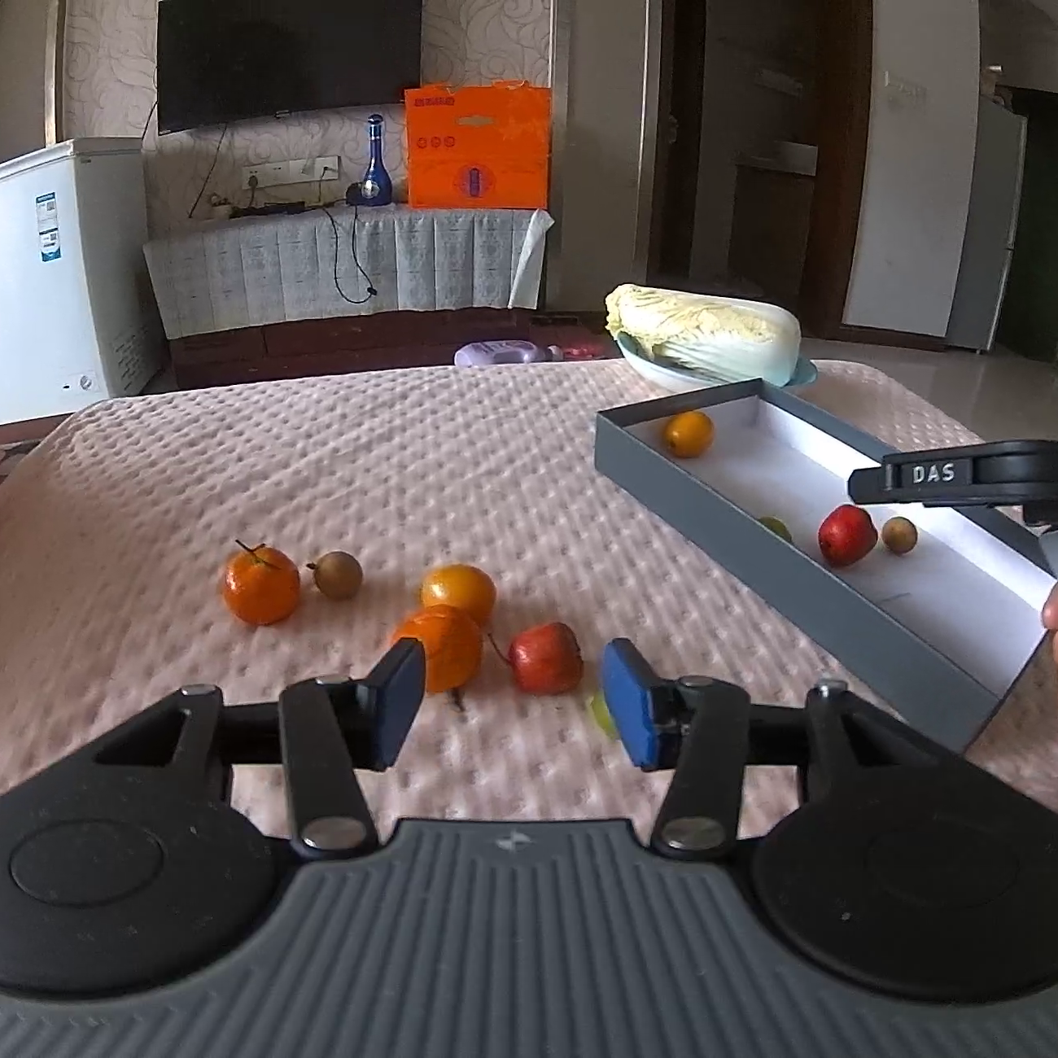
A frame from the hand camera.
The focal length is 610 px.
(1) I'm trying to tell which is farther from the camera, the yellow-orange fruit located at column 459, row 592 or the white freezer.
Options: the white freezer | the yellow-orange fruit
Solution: the white freezer
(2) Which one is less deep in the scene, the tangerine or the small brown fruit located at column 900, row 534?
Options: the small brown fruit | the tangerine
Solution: the tangerine
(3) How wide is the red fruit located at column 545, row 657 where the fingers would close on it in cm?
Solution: 3.0 centimetres
